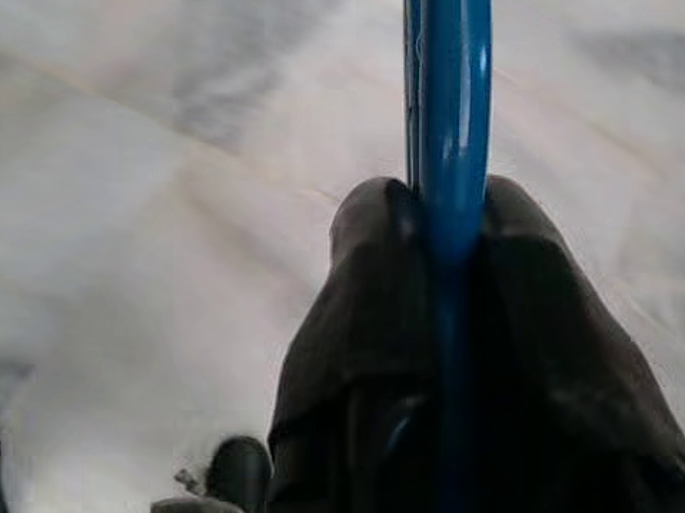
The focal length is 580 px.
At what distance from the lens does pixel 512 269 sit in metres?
0.064

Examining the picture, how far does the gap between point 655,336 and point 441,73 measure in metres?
0.786

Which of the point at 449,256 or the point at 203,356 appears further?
the point at 203,356

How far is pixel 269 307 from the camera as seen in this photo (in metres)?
0.663

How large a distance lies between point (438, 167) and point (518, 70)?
2.459ft

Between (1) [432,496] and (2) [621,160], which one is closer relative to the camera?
(1) [432,496]

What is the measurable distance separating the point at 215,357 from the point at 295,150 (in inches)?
10.00

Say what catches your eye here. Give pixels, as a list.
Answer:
- blue hanger (451, 65)

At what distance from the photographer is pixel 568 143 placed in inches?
29.64

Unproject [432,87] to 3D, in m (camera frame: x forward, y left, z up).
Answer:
(0.069, -0.011, 0.020)

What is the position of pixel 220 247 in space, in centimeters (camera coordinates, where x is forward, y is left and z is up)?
(66.1, 13.7, 1.0)

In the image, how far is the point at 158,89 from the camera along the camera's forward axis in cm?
66.0

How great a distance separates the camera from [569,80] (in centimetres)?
75.8

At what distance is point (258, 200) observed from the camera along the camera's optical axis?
2.201 feet

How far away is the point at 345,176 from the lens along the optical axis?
68.6 centimetres

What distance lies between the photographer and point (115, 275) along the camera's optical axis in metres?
0.643

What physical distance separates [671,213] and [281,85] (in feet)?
1.780
